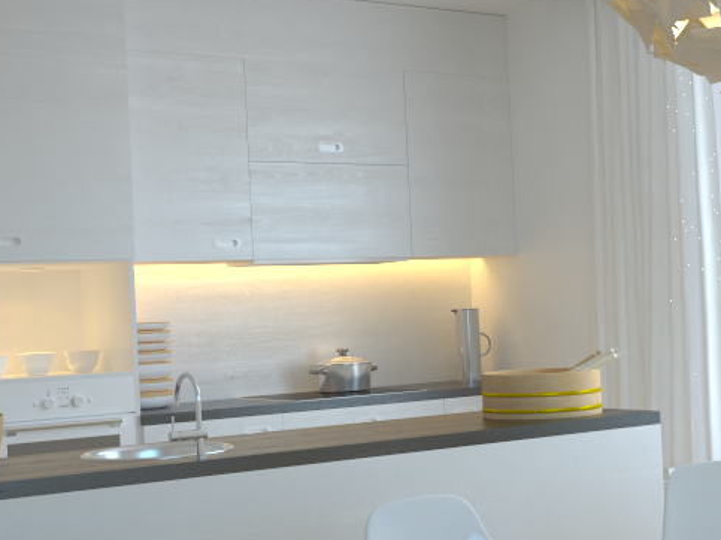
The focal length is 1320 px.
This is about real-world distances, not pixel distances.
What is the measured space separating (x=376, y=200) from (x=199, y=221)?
0.87m

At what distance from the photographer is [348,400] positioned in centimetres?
555

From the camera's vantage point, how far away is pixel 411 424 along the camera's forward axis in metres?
4.02

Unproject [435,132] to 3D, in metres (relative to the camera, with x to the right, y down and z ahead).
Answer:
(0.35, -0.64, 6.11)

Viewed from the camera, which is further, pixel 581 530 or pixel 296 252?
pixel 296 252

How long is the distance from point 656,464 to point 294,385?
2398 millimetres

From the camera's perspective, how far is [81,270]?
18.3 ft

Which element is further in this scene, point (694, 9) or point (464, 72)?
point (464, 72)

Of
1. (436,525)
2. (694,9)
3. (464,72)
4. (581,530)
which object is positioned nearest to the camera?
(694,9)

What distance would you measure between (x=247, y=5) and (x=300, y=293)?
1340mm

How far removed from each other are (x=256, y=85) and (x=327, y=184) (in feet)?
1.73

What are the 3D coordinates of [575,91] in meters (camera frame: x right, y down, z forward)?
(0.97, -0.80, 5.92)

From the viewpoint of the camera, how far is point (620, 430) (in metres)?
3.96

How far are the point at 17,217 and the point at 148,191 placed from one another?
64 cm

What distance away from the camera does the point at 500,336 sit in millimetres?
6432

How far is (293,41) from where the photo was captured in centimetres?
575

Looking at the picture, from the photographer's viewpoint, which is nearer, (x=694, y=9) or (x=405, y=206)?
(x=694, y=9)

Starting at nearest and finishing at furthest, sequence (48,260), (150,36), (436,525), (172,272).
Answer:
(436,525) → (48,260) → (150,36) → (172,272)

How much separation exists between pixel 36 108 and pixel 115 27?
0.45 m

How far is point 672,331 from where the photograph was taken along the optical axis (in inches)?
207

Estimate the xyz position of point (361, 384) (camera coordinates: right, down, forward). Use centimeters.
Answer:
(1, 52, 595)

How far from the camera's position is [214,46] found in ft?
18.2

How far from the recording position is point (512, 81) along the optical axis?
249 inches
